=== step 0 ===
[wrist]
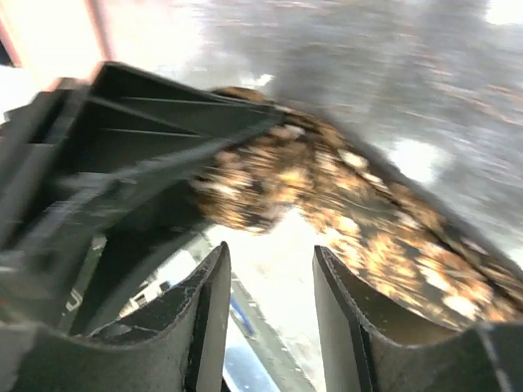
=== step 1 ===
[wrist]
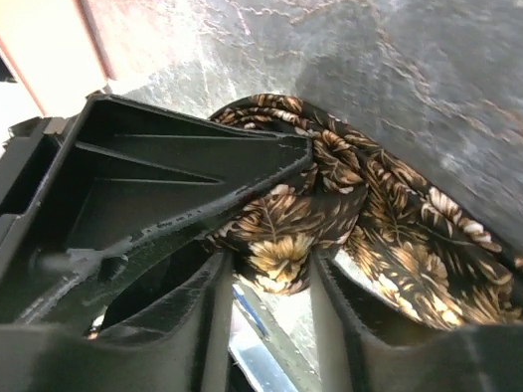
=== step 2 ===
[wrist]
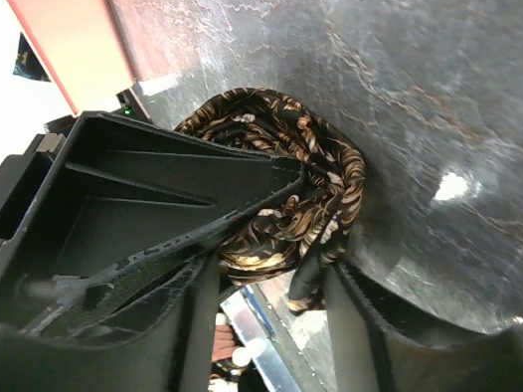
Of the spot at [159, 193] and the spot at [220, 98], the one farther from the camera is the spot at [220, 98].
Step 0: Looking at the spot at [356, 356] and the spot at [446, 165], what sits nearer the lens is the spot at [356, 356].
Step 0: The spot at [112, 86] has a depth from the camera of 7 in.
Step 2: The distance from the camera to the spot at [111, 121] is 5 in.
